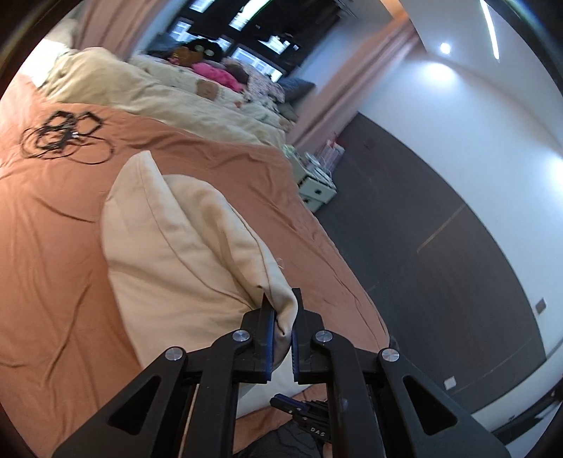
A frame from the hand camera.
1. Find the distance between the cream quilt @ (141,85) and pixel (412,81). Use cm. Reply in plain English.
Straight line: 221 cm.
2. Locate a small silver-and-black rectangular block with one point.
The camera can't see the small silver-and-black rectangular block from here.
